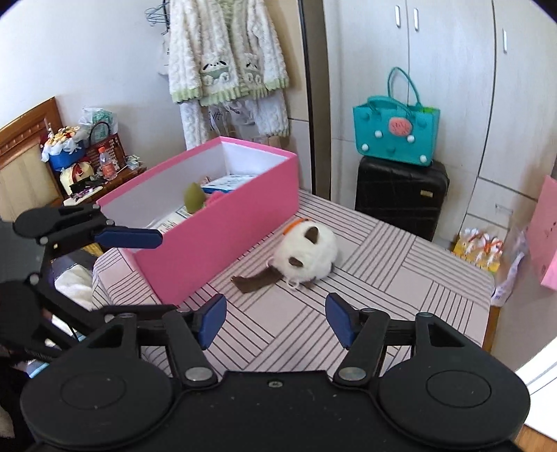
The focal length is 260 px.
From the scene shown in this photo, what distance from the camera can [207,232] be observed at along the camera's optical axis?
32.4cm

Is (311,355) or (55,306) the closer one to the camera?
(55,306)

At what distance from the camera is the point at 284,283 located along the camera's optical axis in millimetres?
351

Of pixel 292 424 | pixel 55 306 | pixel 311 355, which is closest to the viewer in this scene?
pixel 292 424

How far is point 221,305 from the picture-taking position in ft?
0.427

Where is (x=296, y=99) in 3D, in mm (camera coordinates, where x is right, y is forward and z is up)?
(113, 1236, 759)

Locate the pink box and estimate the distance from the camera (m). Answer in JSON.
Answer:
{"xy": [216, 236], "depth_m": 0.341}

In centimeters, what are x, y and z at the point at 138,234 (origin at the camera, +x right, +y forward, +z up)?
(-11.3, 19.5, 0.6)

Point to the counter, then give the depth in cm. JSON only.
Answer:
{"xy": [400, 278], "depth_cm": 33.5}

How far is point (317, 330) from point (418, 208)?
787 mm

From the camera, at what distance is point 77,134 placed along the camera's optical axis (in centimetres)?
93.3

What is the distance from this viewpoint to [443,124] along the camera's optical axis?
2.601 feet

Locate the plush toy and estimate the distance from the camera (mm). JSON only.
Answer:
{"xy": [306, 256], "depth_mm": 309}

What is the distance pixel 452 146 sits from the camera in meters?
0.823

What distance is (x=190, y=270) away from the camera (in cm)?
33.0

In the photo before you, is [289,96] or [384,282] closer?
[384,282]

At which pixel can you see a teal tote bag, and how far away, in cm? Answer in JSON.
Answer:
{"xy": [395, 136], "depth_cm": 80.4}

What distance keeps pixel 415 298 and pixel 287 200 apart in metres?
0.254

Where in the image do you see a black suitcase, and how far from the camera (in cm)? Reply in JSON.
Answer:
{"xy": [400, 195], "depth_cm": 87.8}

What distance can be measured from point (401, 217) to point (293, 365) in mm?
851

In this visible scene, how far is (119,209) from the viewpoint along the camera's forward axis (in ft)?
1.317

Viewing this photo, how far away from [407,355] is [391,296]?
8.8 centimetres
